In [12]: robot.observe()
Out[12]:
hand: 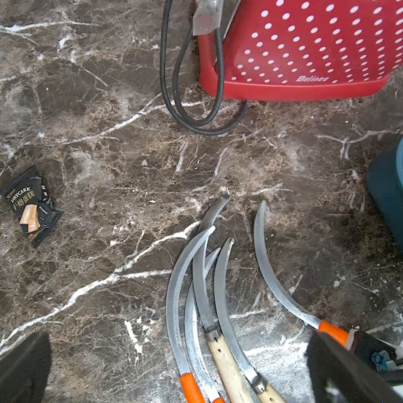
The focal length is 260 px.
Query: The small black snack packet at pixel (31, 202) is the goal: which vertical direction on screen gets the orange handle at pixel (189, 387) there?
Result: Up.
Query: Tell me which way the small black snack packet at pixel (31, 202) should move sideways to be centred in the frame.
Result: Right.
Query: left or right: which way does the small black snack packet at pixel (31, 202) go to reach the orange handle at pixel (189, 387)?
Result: Right.
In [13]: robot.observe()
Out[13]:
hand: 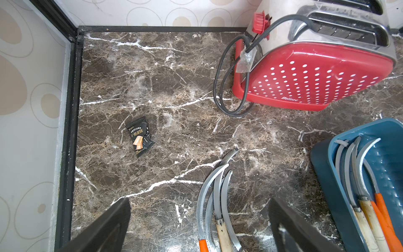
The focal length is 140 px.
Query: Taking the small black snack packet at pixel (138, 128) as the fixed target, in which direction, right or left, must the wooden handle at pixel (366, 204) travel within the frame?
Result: Left.
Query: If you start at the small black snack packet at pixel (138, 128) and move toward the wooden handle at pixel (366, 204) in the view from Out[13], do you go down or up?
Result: Down.
